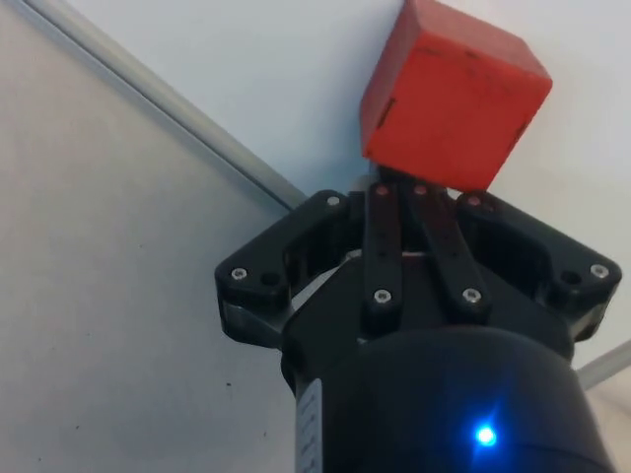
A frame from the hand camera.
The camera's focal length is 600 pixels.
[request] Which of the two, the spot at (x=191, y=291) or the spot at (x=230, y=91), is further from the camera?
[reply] the spot at (x=191, y=291)
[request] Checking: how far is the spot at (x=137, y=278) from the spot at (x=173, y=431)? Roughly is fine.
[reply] approx. 5 inches
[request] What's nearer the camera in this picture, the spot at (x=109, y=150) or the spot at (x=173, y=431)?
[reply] the spot at (x=109, y=150)
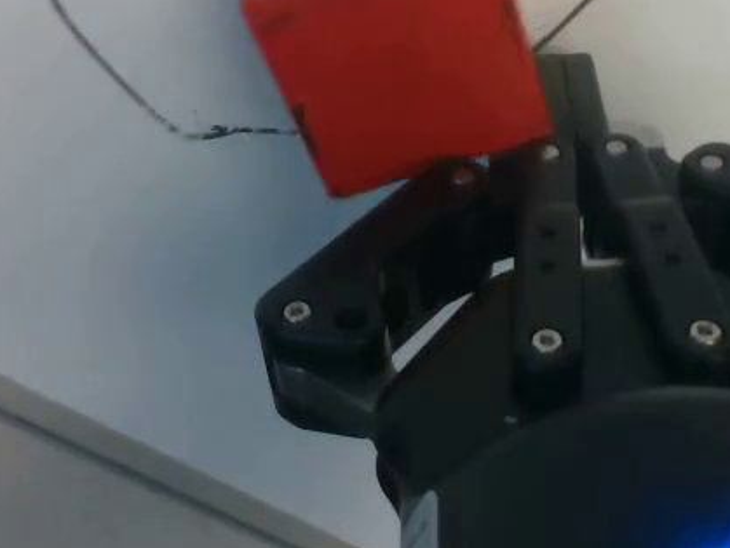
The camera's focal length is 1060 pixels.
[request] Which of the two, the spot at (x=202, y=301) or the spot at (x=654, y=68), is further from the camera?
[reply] the spot at (x=202, y=301)
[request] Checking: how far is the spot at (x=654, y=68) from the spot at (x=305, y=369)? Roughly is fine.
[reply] approx. 6 inches
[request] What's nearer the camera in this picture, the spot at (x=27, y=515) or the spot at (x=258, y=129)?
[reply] the spot at (x=258, y=129)
